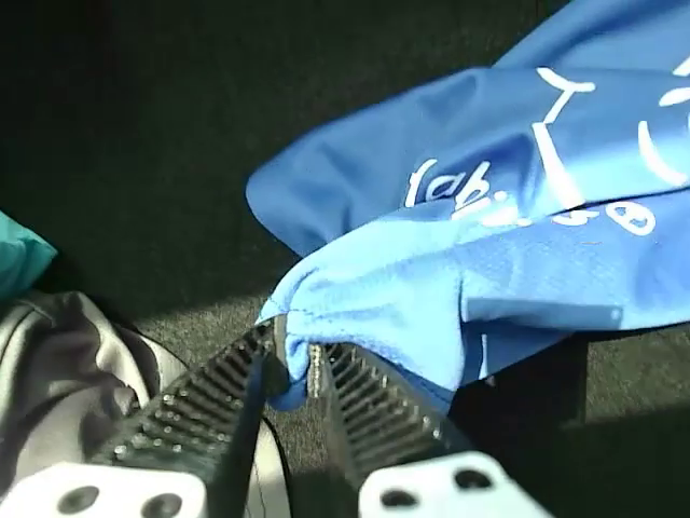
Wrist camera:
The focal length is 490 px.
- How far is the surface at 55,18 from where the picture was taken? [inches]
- 7.2 in
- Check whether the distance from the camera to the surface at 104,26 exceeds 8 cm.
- yes
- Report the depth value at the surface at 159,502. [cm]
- 7.0 cm
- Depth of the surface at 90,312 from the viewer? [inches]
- 7.6 in
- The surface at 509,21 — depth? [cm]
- 16.8 cm
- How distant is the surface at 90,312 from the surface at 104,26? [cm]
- 10.8 cm
